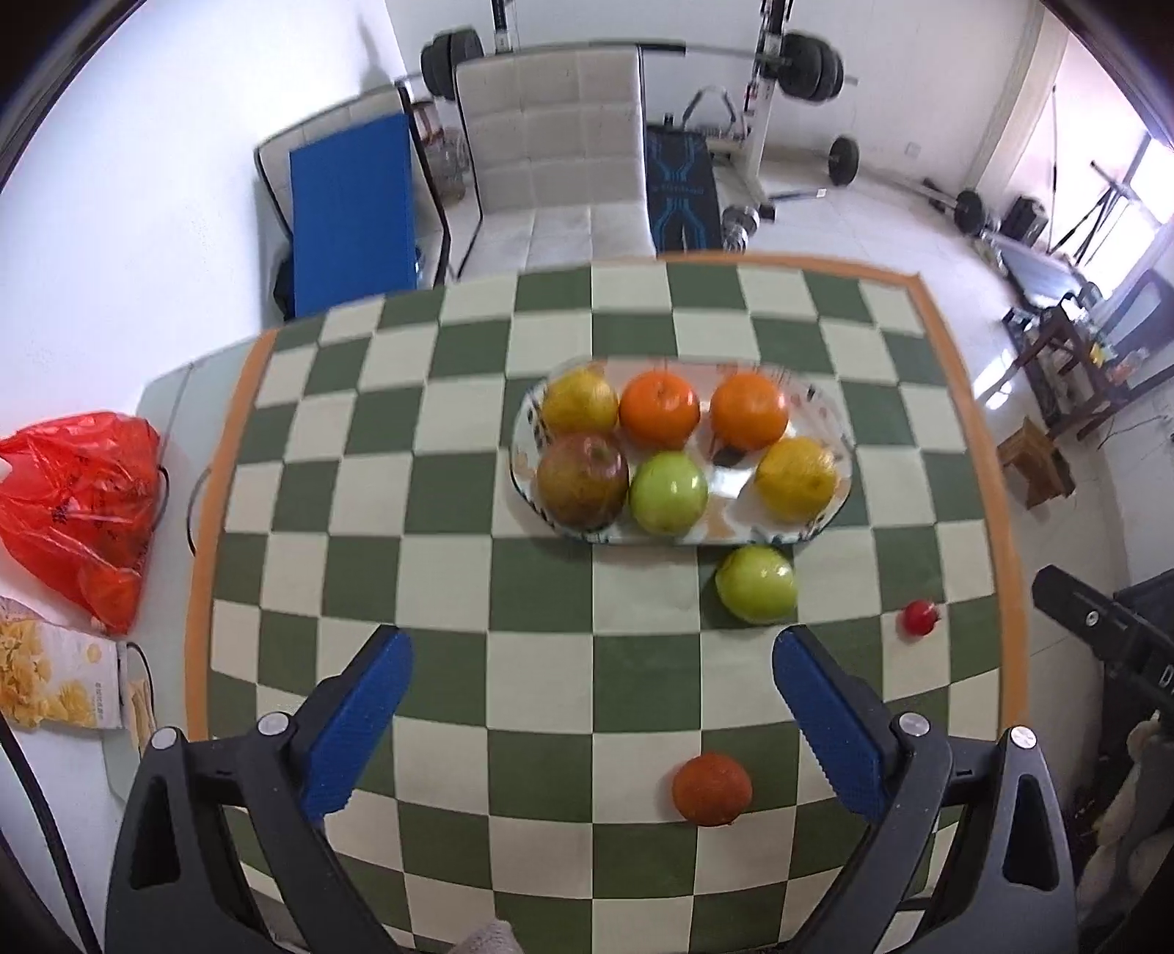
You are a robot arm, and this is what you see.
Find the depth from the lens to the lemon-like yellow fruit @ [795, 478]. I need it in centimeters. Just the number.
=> 28.3
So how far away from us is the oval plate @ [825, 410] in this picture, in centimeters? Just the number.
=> 34.1
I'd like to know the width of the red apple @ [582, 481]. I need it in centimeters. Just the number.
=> 6.2
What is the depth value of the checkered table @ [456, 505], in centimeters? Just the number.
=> 35.8
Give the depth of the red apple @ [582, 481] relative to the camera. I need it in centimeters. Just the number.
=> 28.9
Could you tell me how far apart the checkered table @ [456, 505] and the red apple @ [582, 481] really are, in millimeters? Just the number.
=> 127
